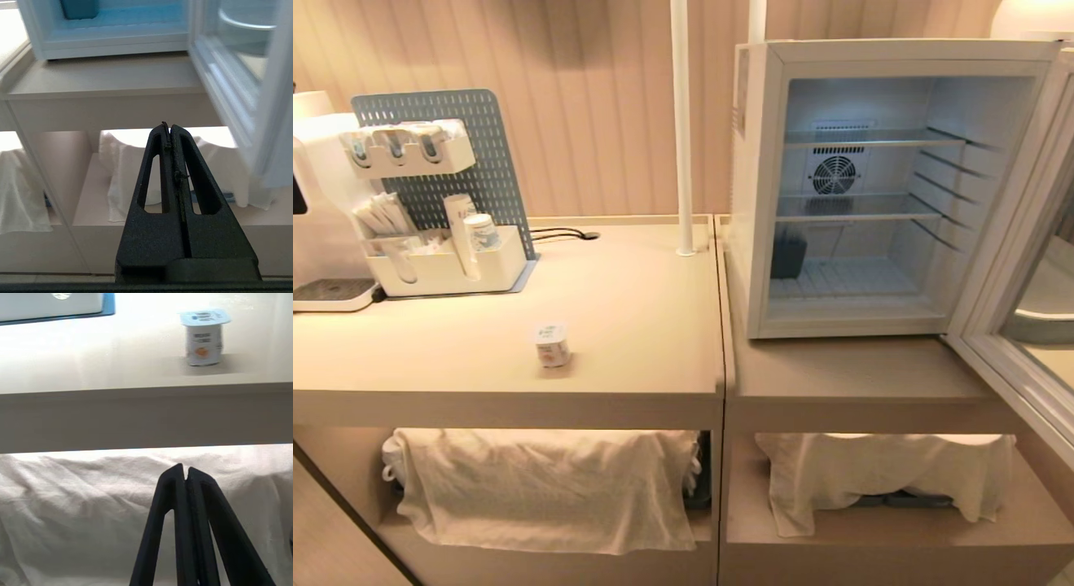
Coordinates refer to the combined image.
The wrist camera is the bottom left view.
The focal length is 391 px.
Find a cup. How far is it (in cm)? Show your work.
Location: (205, 335)
Endpoints: (203, 310), (208, 365)
Apparent span = sqrt((208 - 203)^2 + (365 - 310)^2) = 55 px
True span: about 7.3 cm
Distance = focal length * true span / apparent span = 391 * 7.3 / 55 = 51.9 cm
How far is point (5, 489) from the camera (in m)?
0.86
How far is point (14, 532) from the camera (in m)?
0.87
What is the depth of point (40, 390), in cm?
52.9
